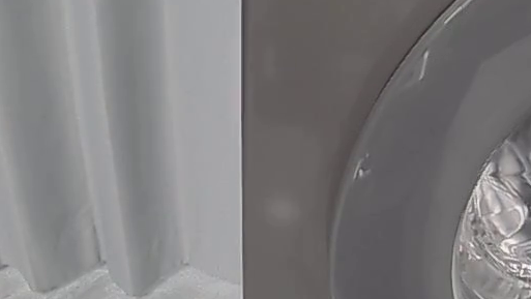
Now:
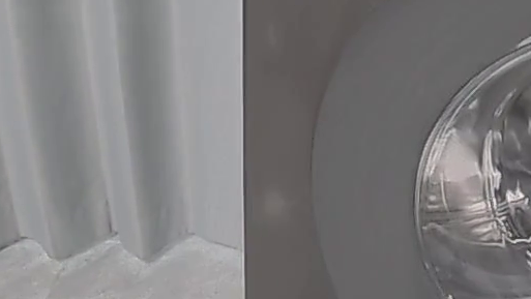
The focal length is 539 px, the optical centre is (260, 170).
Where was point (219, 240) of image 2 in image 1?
[217, 272]
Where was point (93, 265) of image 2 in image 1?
out of view
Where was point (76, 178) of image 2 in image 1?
[59, 204]
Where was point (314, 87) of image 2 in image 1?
[334, 140]
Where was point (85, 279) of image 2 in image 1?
out of view
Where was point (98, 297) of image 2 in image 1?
out of view
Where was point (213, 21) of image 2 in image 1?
[210, 32]
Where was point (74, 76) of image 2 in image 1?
[55, 92]
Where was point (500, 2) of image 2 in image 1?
out of view
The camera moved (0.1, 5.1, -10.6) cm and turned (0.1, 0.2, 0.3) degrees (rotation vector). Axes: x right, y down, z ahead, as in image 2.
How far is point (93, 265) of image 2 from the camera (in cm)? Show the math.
Same point in image 1: out of view, so can't triangulate
Depth by eye ≈ 110.9 cm
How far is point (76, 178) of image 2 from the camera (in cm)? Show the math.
Same point in image 1: (59, 204)
Lens distortion: too large to triangulate
Depth by eye ≈ 108.0 cm
